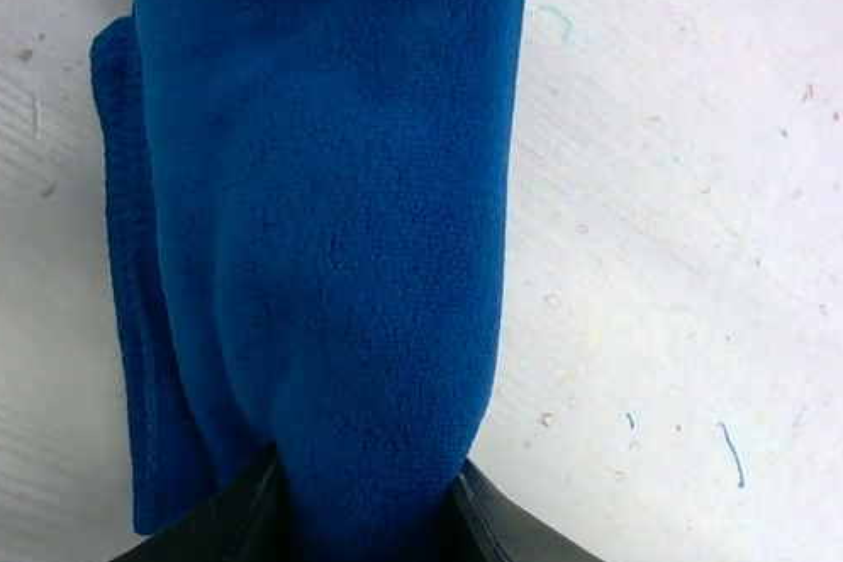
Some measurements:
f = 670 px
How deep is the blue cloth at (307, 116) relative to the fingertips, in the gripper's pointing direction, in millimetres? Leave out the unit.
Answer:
31
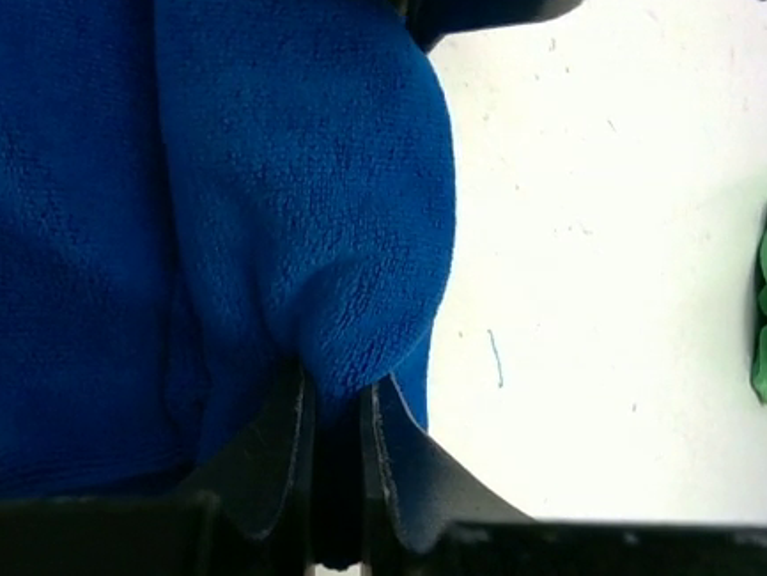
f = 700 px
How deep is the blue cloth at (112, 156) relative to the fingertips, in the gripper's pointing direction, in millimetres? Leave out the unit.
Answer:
35
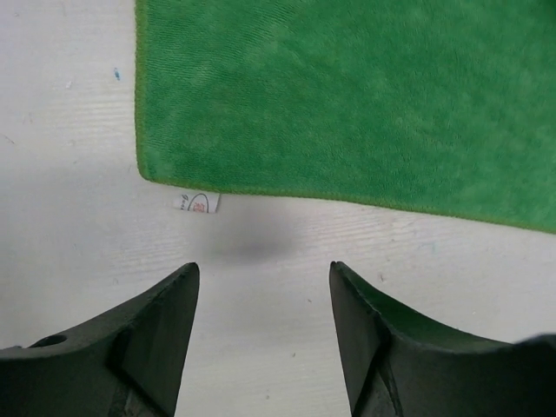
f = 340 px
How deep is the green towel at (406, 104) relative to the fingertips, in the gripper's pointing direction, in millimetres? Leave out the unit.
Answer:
101
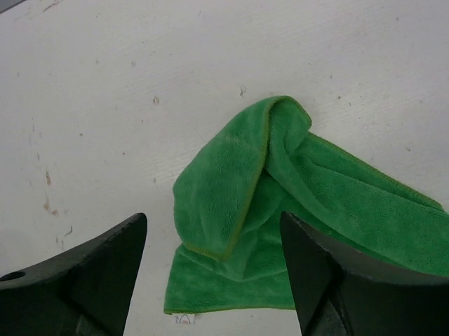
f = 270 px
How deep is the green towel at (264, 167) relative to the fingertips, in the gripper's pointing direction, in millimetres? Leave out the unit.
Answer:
80
